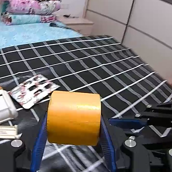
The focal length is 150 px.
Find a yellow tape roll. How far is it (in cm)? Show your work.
Position in the image: (73, 117)
Edges: (47, 116), (100, 120)
Span in pixels = sqrt((100 - 47)^2 + (120 - 116)^2) = 53 px
Physical span ≈ 3.9 cm
Distance = focal length * physical span / span in pixels = 150 * 3.9 / 53 = 11.0 cm
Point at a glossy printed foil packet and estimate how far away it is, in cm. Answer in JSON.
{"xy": [34, 91], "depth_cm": 29.1}
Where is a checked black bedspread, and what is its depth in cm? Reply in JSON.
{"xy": [93, 67], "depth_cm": 41.7}
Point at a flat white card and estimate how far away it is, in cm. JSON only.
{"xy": [0, 132], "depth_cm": 20.9}
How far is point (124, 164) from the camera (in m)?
0.063
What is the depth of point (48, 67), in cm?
37.9
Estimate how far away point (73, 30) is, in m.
1.518
